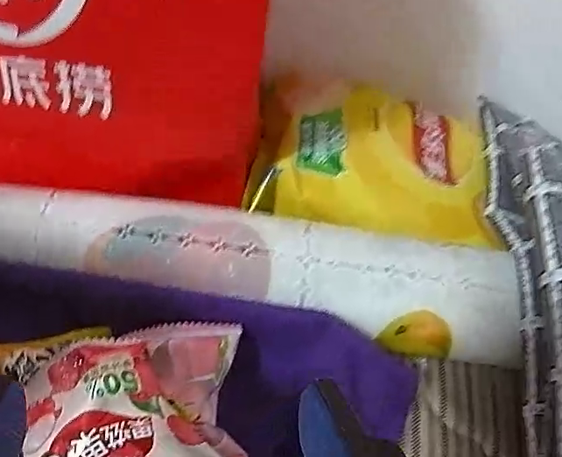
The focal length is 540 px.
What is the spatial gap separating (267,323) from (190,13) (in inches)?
5.23

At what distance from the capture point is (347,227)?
266mm

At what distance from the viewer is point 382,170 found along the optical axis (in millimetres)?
293

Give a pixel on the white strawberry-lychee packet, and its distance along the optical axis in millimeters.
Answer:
(127, 442), 153 millimeters

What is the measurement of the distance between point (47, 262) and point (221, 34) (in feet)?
0.41

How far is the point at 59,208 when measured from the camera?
236 millimetres

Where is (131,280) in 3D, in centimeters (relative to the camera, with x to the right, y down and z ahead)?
(-6.5, 2.3, 23.0)

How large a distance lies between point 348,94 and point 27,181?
0.645 feet

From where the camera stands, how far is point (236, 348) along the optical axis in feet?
0.76

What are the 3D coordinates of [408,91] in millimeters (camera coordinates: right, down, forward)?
(88, -91, 349)

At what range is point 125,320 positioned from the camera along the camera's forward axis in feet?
0.76

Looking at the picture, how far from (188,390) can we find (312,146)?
0.15 meters

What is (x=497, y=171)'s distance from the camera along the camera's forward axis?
0.32 metres

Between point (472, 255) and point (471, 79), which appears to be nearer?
point (472, 255)

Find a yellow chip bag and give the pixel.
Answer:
[372, 162]

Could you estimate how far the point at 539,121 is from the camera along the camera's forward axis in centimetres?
35.5

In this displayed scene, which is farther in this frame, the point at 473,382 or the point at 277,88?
the point at 277,88

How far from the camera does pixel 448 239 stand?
0.951ft

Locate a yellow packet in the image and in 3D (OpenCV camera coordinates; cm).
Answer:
(39,346), at (-9.3, 4.6, 19.3)

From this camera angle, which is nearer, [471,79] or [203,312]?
[203,312]
